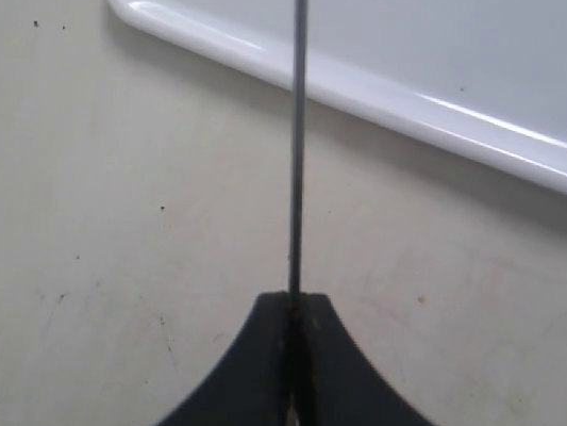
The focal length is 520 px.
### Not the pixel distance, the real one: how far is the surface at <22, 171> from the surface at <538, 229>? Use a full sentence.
In the real scene, the surface at <22, 171> and the surface at <538, 229> are separated by 24.7 cm, point to point.

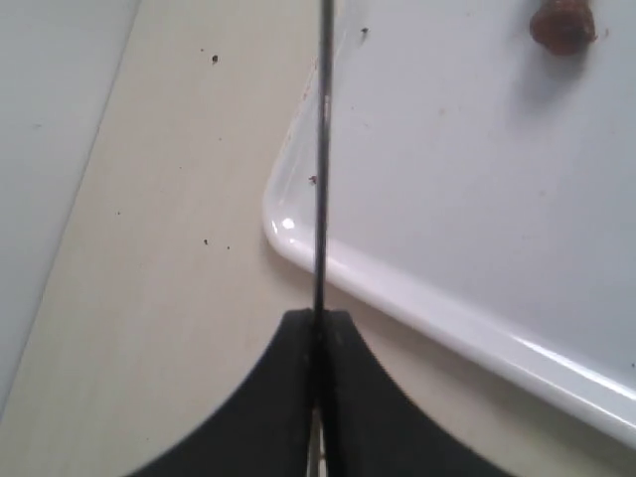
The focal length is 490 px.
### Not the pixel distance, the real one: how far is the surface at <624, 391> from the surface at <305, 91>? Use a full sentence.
In the real scene, the surface at <624, 391> and the surface at <305, 91> are separated by 19.9 cm, point to point.

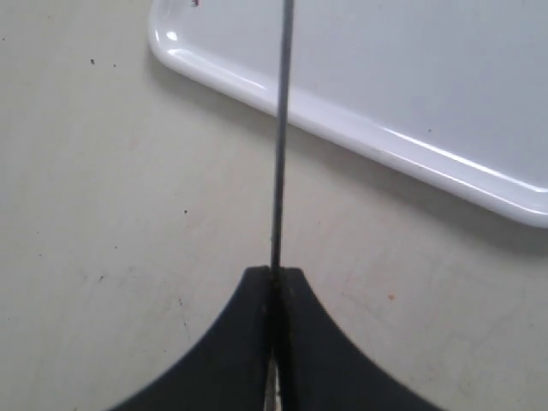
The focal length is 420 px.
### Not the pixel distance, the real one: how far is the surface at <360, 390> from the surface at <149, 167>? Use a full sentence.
In the real scene, the surface at <360, 390> and the surface at <149, 167> are separated by 22.1 cm, point to point.

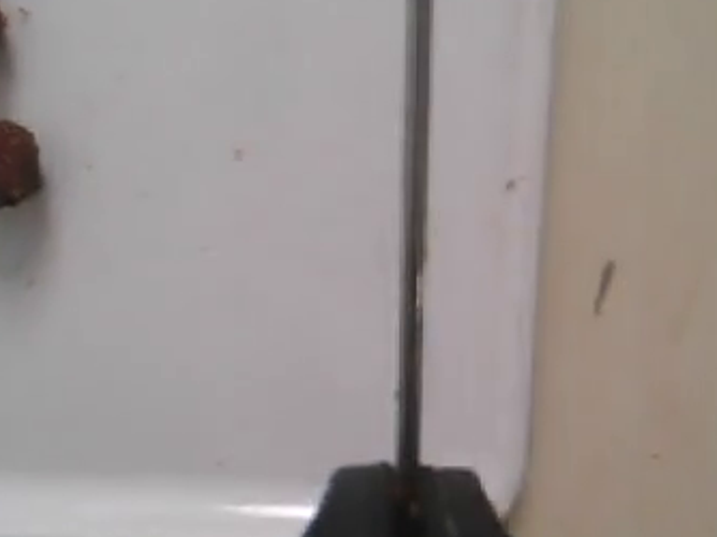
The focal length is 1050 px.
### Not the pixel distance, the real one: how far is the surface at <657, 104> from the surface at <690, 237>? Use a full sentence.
In the real scene, the surface at <657, 104> and the surface at <690, 237> are separated by 3.4 cm, point to point.

